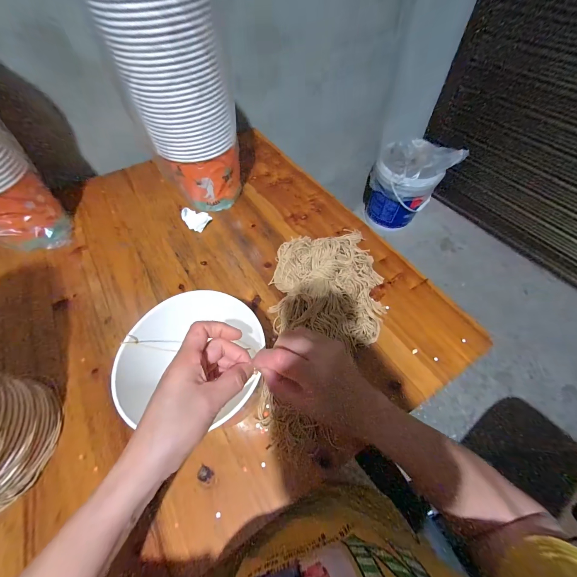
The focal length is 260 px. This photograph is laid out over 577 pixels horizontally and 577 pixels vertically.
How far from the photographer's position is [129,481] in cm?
18.5

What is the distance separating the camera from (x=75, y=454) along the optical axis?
1.161 ft

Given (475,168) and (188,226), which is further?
(475,168)

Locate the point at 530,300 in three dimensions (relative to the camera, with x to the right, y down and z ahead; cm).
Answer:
(116.6, 5.9, 123.3)

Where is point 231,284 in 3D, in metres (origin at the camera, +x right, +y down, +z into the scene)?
(-0.109, -0.007, 0.493)

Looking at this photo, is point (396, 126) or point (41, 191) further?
point (396, 126)

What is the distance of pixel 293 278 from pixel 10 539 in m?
0.50

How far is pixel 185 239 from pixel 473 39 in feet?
4.77

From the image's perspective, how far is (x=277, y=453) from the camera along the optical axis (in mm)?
346

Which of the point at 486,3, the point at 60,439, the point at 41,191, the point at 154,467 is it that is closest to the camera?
the point at 154,467

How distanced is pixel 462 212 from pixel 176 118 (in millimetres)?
1703

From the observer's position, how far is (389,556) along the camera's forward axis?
0.714ft

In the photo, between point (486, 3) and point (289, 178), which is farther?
point (486, 3)

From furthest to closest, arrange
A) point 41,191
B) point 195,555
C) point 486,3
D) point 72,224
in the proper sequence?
point 486,3 → point 72,224 → point 41,191 → point 195,555

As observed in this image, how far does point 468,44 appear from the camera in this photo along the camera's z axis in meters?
1.10

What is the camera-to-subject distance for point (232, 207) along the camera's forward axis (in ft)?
2.02

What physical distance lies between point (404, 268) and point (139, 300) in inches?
20.04

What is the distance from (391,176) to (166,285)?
1.11 meters

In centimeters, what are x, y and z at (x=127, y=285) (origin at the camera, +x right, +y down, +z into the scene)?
(-31.5, -0.6, 50.2)

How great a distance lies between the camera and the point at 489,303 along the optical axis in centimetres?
126.2

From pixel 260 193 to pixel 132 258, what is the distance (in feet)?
1.07

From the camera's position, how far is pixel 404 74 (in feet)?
3.51

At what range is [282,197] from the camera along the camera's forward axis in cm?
62.3
